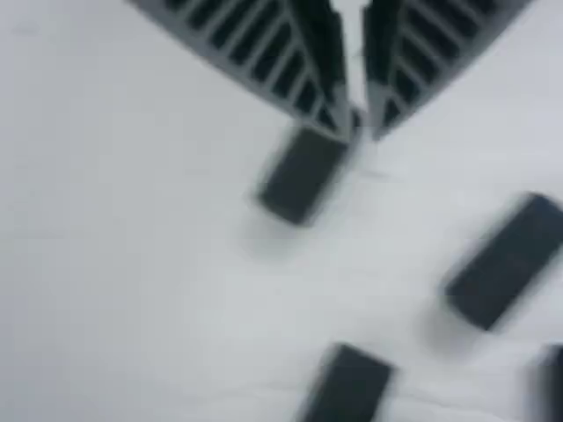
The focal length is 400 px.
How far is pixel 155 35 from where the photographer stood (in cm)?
21.4

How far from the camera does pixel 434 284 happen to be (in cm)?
22.8

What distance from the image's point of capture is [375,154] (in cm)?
21.8

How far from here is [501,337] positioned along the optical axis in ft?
0.756

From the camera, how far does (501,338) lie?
0.756 feet

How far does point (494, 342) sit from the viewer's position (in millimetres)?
231

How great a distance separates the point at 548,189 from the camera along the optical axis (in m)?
0.214
